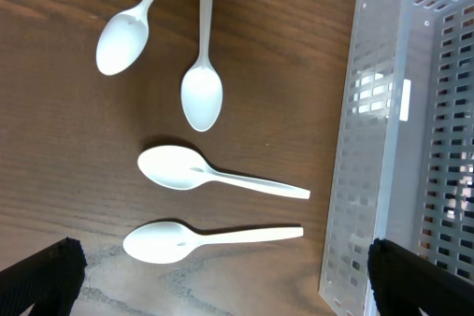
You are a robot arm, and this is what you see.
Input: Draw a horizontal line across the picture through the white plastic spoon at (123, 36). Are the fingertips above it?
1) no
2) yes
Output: 1
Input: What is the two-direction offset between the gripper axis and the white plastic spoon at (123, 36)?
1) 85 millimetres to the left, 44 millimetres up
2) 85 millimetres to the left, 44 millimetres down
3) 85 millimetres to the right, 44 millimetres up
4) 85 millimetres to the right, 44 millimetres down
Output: 1
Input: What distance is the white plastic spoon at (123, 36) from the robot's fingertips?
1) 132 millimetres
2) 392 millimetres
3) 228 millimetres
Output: 3
